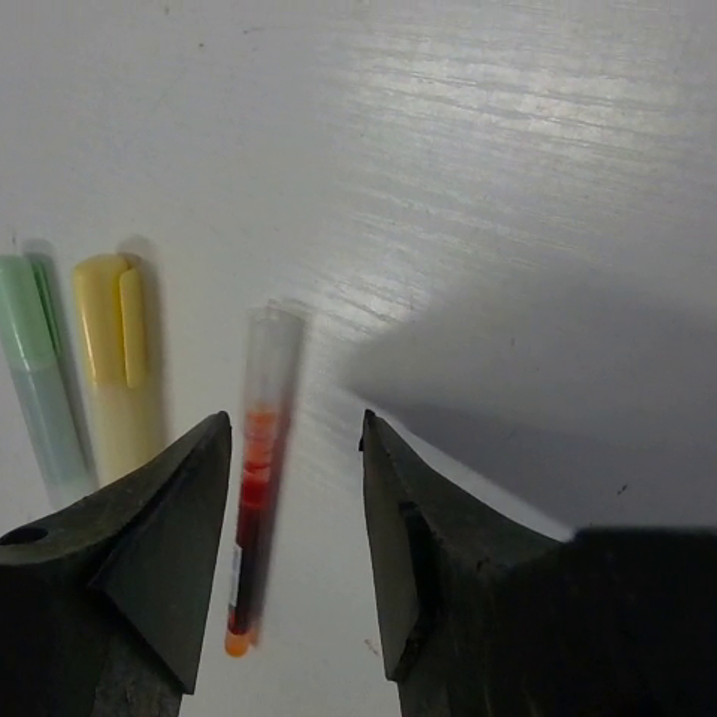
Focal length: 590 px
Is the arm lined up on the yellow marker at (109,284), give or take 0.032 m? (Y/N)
N
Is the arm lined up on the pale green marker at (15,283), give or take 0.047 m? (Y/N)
N
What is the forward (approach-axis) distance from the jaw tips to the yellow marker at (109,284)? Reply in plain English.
In the gripper's forward direction, the gap from the tips to the yellow marker at (109,284) measures 0.053 m.
